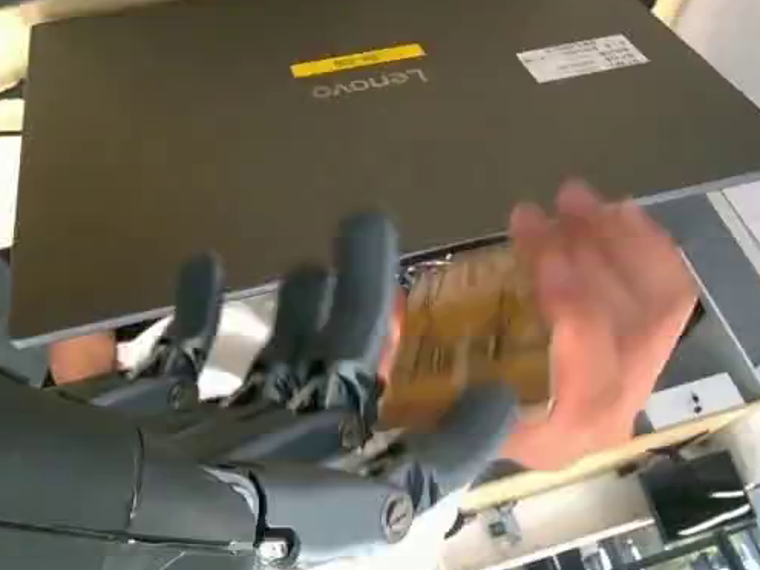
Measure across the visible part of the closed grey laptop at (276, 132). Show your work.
Actual size ≈ 36.5 cm
Edges: (18, 186), (690, 47)
Apparent size = √((690 − 18)² + (186 − 47)²) = 686 px
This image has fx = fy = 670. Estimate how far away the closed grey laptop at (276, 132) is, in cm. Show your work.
Distance = focal length × actual size / apparent size = 670 × 36.5 / 686 = 35.6 cm
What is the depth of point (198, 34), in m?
0.40
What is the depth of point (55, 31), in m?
0.40
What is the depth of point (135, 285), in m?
0.28
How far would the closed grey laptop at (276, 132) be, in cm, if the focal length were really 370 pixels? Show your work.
Distance = focal length × actual size / apparent size = 370 × 36.5 / 686 = 19.7 cm
